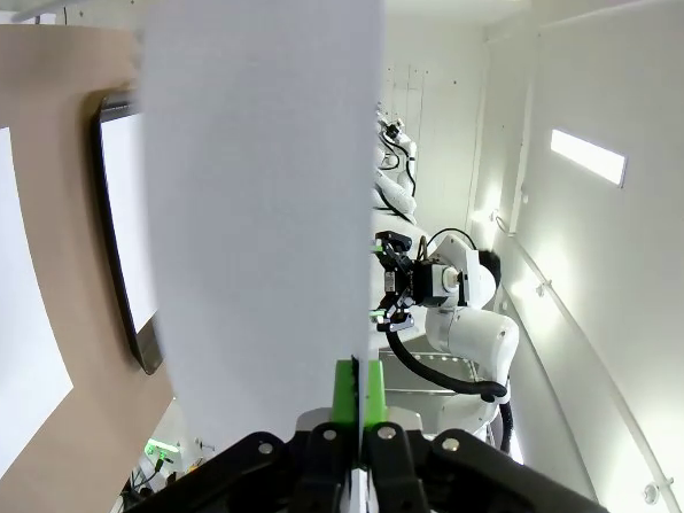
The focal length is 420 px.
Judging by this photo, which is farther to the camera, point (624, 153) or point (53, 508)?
point (624, 153)

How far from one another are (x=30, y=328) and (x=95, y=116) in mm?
244

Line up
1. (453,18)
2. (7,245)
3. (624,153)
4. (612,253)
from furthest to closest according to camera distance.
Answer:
(453,18) > (612,253) > (624,153) > (7,245)

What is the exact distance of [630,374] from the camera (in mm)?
1886

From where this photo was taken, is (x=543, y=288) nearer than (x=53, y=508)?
No

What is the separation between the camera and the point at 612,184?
7.222ft

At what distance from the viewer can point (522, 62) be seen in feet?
11.750

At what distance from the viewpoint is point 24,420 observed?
0.309m

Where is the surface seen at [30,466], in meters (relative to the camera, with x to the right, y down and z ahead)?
(-0.329, 0.221, 0.305)

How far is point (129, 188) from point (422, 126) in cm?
509.6

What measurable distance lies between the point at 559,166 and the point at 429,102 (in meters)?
2.501

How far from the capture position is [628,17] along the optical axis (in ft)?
5.733

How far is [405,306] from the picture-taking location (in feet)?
2.084

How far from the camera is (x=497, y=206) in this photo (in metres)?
4.454

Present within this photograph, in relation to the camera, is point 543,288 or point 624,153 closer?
point 624,153

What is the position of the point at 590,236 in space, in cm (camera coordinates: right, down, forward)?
(169.9, -13.2, 248.0)

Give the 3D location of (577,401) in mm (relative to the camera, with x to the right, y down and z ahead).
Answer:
(1630, 1006, 2424)

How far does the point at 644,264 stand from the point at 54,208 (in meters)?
2.475

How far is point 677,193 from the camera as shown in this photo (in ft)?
5.105

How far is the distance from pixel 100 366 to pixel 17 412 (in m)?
0.160

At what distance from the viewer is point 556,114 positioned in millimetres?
2948

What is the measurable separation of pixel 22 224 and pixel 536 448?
3571 mm

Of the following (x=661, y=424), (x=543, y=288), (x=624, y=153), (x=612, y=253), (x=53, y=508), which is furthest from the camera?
(x=543, y=288)
